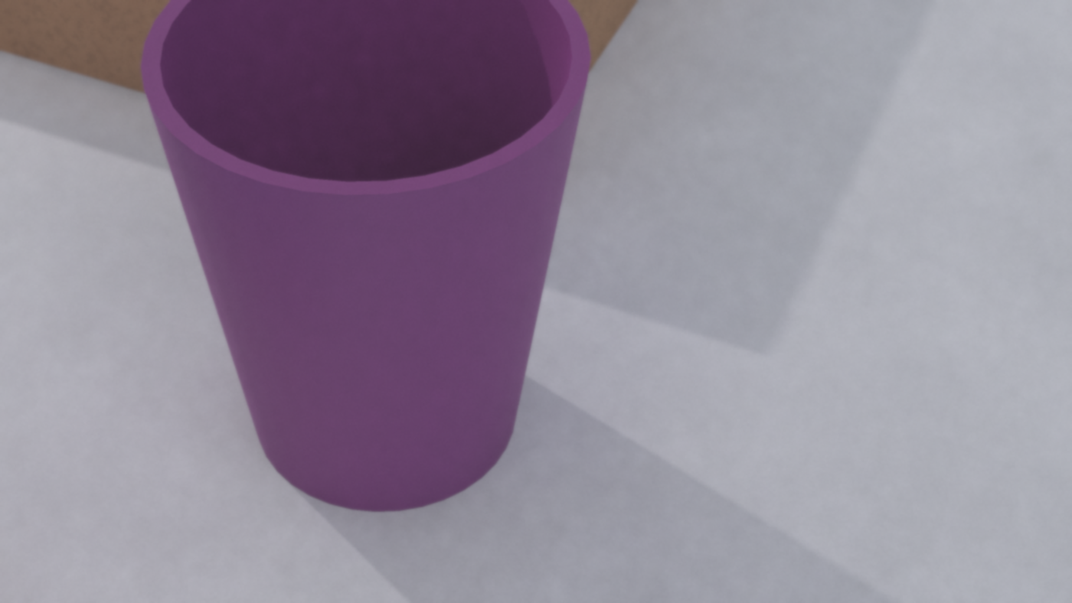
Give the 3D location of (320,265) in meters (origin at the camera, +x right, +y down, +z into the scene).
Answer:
(-0.033, -0.006, 0.271)

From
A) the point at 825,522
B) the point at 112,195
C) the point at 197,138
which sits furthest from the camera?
the point at 112,195

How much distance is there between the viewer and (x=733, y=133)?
16.08 inches

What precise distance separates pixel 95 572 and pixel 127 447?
0.029 m

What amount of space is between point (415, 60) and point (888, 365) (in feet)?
0.374

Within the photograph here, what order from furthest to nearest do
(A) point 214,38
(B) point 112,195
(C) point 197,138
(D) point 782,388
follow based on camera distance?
(B) point 112,195 > (D) point 782,388 > (A) point 214,38 > (C) point 197,138

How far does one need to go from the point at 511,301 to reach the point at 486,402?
0.025 metres

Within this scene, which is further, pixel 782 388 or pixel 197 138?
pixel 782 388

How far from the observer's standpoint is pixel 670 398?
1.141 feet

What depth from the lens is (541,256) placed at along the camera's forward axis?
297mm

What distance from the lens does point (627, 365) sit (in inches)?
13.94

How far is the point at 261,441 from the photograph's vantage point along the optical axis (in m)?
0.330

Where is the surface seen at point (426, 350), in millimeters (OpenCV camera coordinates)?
(-18, 8, 290)

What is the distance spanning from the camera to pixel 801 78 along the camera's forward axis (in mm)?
424

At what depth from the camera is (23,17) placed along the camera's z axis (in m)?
0.413

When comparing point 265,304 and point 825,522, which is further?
point 825,522

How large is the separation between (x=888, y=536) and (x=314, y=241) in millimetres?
125

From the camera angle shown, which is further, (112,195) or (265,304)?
(112,195)

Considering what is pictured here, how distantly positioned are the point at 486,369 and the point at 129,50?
0.489 ft

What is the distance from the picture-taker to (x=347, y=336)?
0.934 ft

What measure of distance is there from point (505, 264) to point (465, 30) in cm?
5.2

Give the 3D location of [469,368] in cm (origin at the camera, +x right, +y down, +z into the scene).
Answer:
(-1.1, 1.1, 30.0)

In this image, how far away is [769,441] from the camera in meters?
0.340
